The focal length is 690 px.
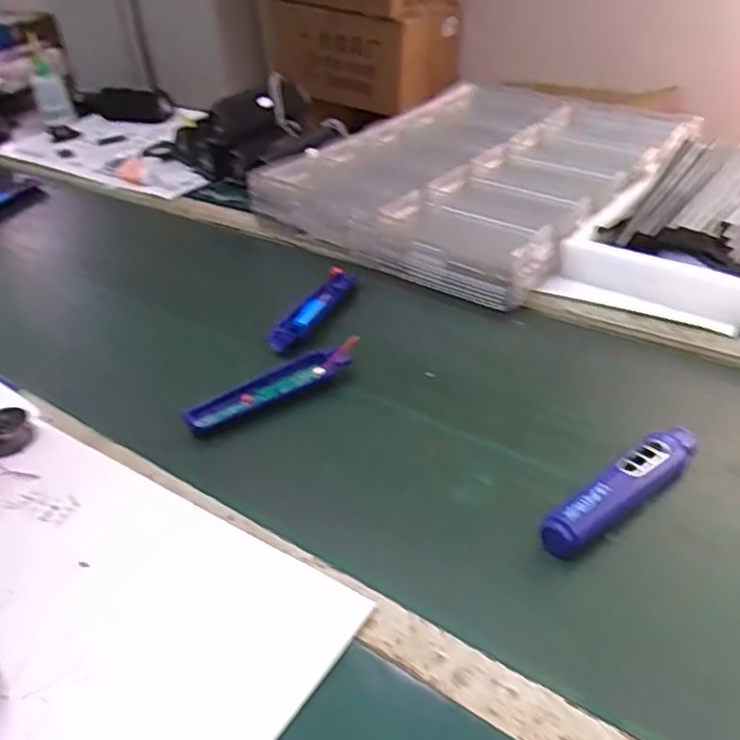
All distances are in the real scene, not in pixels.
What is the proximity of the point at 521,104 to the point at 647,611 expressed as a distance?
3.173 ft

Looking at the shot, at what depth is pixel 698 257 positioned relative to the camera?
2.529ft

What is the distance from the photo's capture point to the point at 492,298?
0.778 metres

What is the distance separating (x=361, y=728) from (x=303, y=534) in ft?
0.882

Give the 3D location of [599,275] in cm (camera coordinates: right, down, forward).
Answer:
(25.5, -10.5, 77.2)

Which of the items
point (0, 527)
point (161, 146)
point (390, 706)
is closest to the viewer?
point (390, 706)

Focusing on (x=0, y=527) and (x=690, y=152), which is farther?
(x=690, y=152)

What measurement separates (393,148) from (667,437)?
737 millimetres

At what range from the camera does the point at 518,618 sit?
1.637ft

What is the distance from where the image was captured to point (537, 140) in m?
1.094

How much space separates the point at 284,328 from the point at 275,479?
0.560 feet

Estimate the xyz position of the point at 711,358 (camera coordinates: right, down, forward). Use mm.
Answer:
(334, -11, 680)

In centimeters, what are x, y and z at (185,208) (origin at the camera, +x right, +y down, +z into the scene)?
(-29.4, -25.6, 110.6)

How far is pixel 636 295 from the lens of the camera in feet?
2.490

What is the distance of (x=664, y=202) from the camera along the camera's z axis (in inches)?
33.47

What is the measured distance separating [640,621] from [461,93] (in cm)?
101.2

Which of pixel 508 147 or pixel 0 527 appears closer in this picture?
pixel 0 527

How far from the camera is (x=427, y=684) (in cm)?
42.8

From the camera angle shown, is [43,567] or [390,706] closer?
[390,706]

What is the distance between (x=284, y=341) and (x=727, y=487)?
0.439 meters

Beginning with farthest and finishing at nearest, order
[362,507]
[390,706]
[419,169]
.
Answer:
[419,169]
[362,507]
[390,706]

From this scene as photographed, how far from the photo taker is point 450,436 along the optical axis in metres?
0.642

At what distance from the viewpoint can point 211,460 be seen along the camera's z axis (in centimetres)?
67.3
